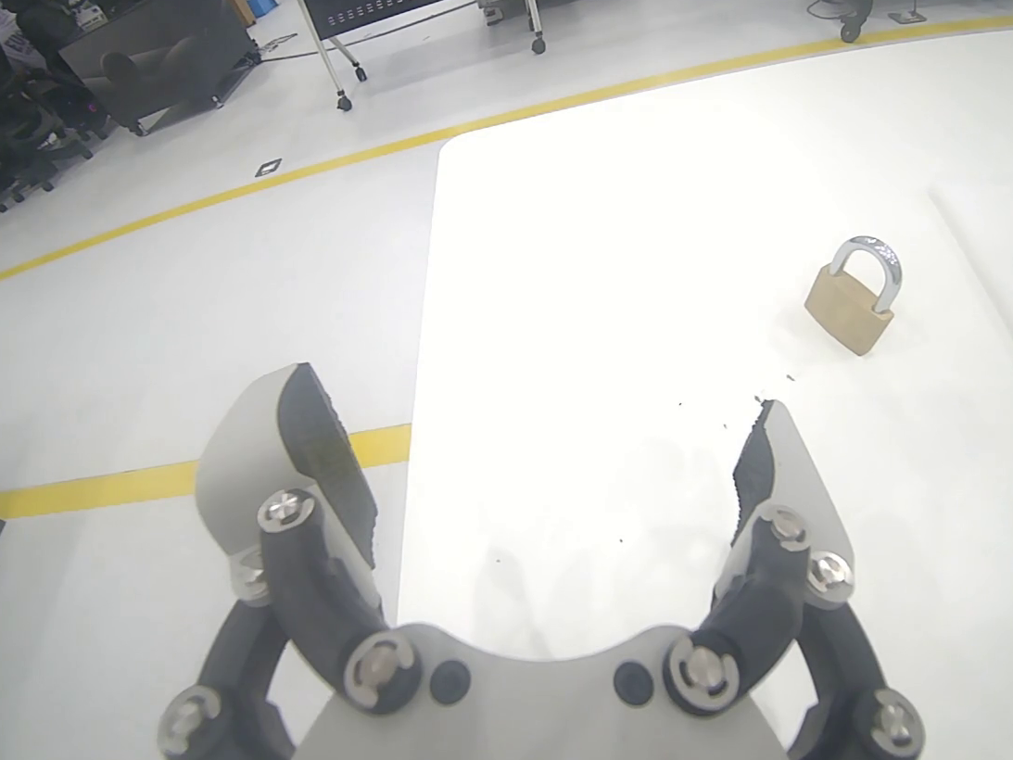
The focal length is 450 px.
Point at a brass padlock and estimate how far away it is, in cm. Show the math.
Position in the image: (843, 306)
Endpoints: (825, 265), (893, 316)
Size in the image = √((893 - 825)² + (316 - 265)²) = 85 px
Actual size ≈ 4.2 cm
Distance from the camera = focal length × actual size / size in the image = 450 × 4.2 / 85 = 22.2 cm
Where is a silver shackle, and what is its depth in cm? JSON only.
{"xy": [872, 245], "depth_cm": 20.9}
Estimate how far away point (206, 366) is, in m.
1.420
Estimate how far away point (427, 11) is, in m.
3.107
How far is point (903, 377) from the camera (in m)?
0.234
